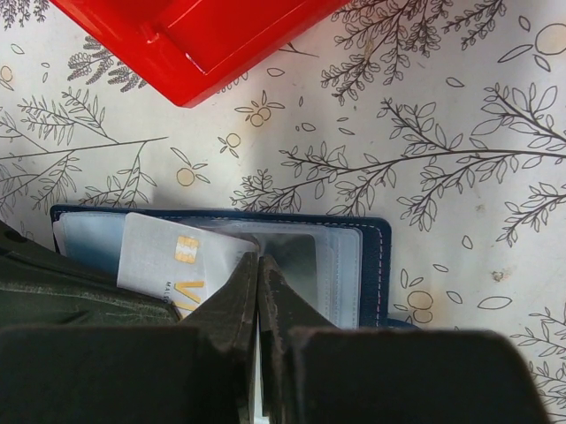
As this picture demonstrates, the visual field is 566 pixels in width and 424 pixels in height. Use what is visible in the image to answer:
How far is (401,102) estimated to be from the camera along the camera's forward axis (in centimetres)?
13.3

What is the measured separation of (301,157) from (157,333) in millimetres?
120

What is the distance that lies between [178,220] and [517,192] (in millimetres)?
131

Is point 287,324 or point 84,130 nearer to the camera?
point 287,324

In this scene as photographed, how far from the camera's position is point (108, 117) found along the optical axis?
167 mm

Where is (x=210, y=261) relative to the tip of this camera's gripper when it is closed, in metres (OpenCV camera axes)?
(-0.020, 0.000, 0.005)

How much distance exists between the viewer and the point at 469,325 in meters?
0.144

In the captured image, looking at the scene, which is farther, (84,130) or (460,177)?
(84,130)

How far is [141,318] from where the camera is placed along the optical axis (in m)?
0.157

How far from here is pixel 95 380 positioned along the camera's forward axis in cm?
3.0

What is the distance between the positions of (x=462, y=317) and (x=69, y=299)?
0.499 feet

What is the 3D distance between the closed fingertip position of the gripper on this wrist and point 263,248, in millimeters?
9

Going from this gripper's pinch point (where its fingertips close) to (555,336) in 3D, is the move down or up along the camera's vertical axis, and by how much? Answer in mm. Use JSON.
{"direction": "down", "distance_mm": 23}

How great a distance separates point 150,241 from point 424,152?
11.1 cm

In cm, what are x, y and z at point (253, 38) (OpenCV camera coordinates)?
(-0.9, -5.1, 11.2)

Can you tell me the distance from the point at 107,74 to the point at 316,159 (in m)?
0.099

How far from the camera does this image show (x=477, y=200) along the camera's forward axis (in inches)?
5.26

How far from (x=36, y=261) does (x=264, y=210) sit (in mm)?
99

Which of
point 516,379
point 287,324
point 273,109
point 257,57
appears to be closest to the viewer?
point 516,379

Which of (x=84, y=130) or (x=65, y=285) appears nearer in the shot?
(x=65, y=285)

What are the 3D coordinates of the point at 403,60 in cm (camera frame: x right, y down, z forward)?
(4.0, -5.1, 13.0)

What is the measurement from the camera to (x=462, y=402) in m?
0.030

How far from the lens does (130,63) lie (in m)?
0.110

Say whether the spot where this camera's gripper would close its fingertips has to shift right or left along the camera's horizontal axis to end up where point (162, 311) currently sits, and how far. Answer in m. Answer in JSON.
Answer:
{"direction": "left", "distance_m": 0.041}

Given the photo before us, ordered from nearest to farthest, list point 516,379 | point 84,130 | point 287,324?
point 516,379 < point 287,324 < point 84,130

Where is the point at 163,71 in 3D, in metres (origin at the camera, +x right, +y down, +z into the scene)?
(-0.036, -0.042, 0.114)

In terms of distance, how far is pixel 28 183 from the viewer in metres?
0.189
